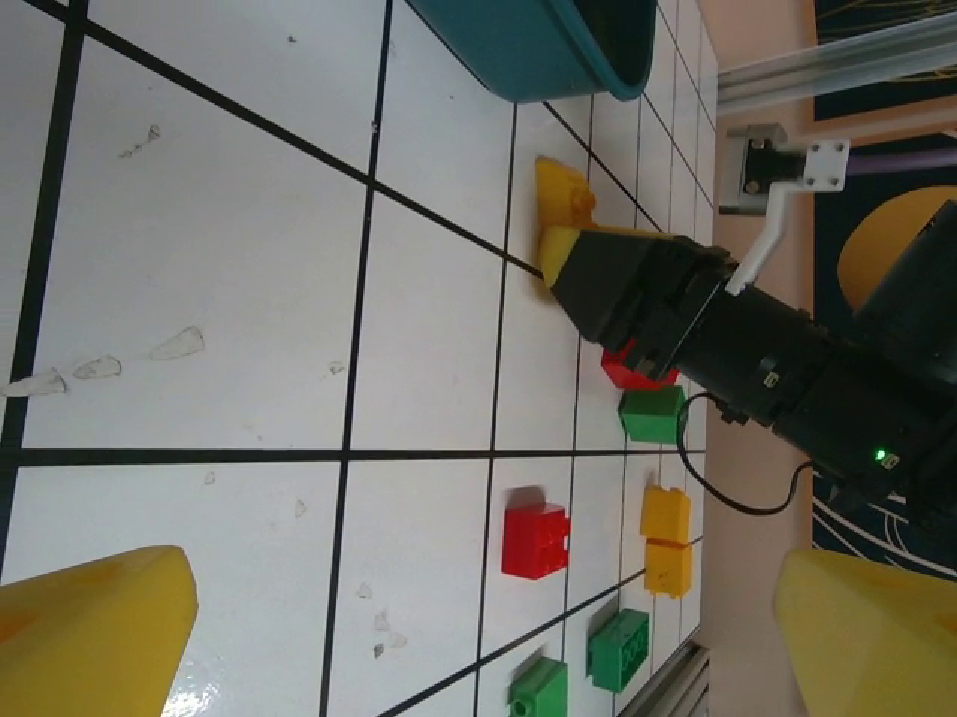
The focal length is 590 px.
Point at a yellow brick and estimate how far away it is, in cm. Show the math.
Pixel: (666, 511)
Edge pixels: (662, 540), (669, 490)
Size in pixels = sqrt((669 - 662)^2 + (540 - 490)^2) = 50 px
Actual size ≈ 4.2 cm
Depth = focal length * actual size / size in pixels = 590 * 4.2 / 50 = 49.6 cm
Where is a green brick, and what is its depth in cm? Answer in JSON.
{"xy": [540, 693], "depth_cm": 30.5}
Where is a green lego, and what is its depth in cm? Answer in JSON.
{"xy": [619, 646], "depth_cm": 38.7}
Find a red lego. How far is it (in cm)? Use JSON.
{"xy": [536, 529], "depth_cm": 29.5}
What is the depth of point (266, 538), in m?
0.18
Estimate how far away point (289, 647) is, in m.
0.19
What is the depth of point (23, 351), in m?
0.13
